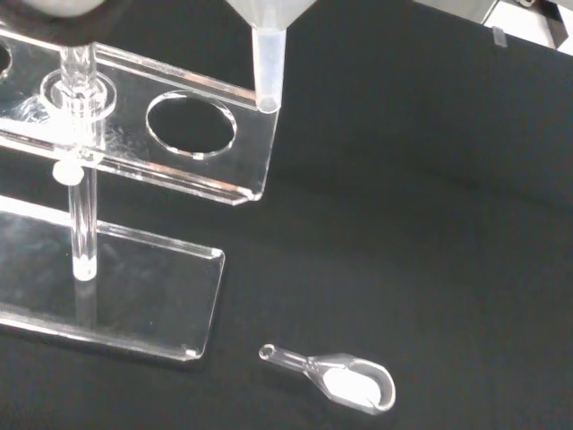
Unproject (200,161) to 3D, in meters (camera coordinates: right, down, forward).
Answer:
(-0.044, -0.027, 0.271)

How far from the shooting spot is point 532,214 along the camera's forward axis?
23.74 inches

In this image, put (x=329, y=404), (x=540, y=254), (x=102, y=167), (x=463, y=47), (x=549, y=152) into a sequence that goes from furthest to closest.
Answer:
(x=463, y=47)
(x=549, y=152)
(x=540, y=254)
(x=329, y=404)
(x=102, y=167)

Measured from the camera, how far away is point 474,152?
2.092 feet

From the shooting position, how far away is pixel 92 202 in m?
0.343

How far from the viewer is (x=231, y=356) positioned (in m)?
0.412

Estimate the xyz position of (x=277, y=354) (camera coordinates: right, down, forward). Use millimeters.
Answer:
(-9, 106, 420)

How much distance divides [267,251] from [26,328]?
194 mm

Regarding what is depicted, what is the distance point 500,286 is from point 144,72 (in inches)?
15.55

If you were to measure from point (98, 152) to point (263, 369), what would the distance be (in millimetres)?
223

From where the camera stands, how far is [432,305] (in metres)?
0.493

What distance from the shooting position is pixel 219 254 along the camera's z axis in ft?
1.509

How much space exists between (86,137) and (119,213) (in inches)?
7.98

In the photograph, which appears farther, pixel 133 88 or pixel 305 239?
pixel 305 239

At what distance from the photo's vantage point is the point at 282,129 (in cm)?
57.1

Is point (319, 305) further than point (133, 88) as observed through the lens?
Yes

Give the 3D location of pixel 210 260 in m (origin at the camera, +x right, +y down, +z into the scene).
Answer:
(-0.065, 0.037, 0.454)

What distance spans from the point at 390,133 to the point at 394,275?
18.8 centimetres

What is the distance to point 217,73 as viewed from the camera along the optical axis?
595 mm

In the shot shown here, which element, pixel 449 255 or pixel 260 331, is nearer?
pixel 260 331

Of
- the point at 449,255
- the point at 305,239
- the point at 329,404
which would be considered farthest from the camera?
the point at 449,255

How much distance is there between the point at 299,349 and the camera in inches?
16.94

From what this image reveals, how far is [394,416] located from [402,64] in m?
0.450
